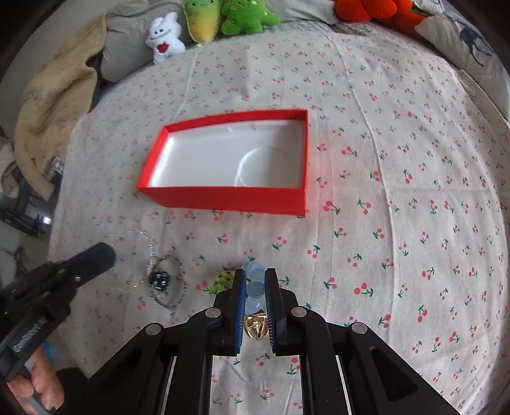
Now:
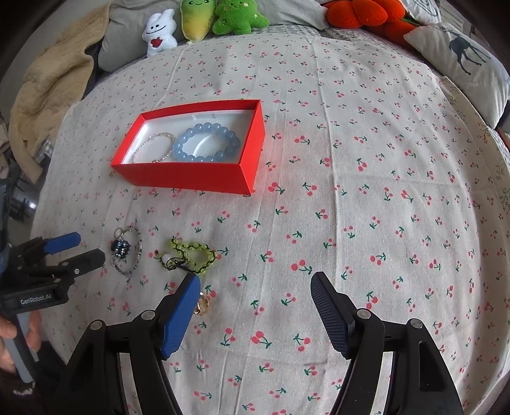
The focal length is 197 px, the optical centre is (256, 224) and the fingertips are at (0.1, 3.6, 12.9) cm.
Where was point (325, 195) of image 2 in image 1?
[380, 213]
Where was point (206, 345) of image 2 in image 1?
[270, 375]
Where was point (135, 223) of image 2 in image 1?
[173, 252]
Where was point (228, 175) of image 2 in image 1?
[287, 198]
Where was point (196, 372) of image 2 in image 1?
[259, 401]
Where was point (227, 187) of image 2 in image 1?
[279, 209]
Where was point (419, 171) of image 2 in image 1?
[456, 178]
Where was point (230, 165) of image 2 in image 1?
[293, 189]
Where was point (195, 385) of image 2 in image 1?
[257, 411]
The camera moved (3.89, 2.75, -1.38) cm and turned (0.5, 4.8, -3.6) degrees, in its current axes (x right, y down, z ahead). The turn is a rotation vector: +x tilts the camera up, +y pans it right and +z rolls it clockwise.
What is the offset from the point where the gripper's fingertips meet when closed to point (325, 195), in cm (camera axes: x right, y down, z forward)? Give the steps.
Match in image 1: (380, 213)
Lens distortion: too large to triangulate
Depth by eye ≈ 19.4 cm
Right of the camera ≈ 7.2 cm
Down from the camera ≈ -3.0 cm
From the fingertips = (right, down, depth) - fingertips = (7.2, -3.0, 19.4) - (0.1, 3.6, 12.9) = (7.1, -6.6, 6.5) cm
Is that point where the fingertips would close? no
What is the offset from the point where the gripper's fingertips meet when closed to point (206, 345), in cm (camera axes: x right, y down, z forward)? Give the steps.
Match in image 1: (270, 375)
Lens distortion: too large to triangulate
Depth by eye ≈ 15.4 cm
Right of the camera ≈ -4.6 cm
Down from the camera ≈ 11.2 cm
From the fingertips = (right, down, depth) - fingertips = (-4.6, 11.2, 15.4) - (0.1, 3.6, 12.9) = (-4.7, 7.6, 2.5) cm
Is that point where the fingertips would close? no
